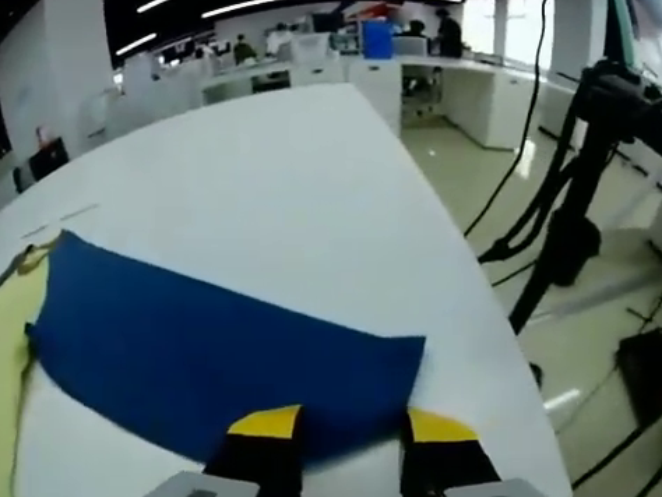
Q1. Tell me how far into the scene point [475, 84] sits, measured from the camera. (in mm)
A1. Somewhere near 2238 millimeters.

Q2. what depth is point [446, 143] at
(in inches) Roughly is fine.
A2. Estimated at 96 inches.

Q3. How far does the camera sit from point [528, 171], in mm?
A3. The depth is 2028 millimeters.

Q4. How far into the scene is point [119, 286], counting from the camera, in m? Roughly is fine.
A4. It's about 0.19 meters away.

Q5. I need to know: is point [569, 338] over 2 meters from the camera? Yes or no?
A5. no

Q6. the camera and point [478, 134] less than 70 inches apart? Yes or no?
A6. no

